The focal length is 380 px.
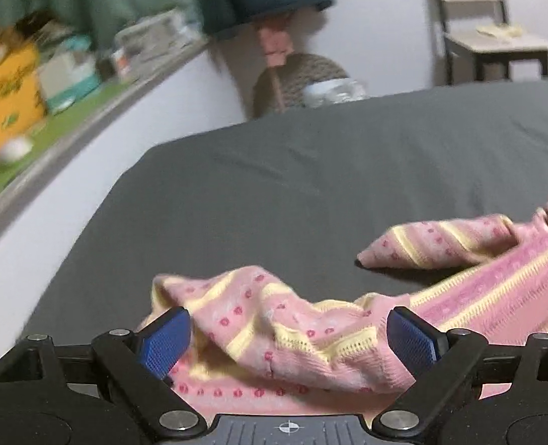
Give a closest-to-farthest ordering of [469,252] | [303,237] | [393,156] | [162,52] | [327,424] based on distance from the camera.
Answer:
[327,424], [469,252], [303,237], [393,156], [162,52]

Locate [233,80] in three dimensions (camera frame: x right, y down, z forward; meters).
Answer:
(-0.202, -0.690, 1.729)

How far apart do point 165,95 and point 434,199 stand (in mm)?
843

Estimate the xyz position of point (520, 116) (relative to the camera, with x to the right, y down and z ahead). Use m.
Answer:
(0.422, -0.180, 0.525)

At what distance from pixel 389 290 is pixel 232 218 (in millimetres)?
231

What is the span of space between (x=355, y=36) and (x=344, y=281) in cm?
167.4

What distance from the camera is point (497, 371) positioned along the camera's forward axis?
3.13 inches

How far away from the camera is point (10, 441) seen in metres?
0.044

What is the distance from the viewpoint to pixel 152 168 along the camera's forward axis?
0.692 meters

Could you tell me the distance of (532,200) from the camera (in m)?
0.360

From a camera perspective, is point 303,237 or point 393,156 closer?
point 303,237

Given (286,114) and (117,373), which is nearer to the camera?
(117,373)

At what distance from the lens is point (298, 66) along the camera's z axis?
172.9 centimetres

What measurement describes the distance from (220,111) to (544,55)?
1385mm

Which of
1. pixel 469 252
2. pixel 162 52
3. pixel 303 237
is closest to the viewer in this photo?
pixel 469 252

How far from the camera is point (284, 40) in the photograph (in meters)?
1.418

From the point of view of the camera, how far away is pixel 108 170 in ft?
2.299

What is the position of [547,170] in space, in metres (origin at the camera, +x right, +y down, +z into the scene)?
(0.359, -0.067, 0.396)

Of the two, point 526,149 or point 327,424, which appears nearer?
point 327,424

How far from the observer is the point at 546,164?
407 mm

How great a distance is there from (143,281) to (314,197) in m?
0.235

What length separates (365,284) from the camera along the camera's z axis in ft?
1.106

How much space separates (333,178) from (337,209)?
0.072 m
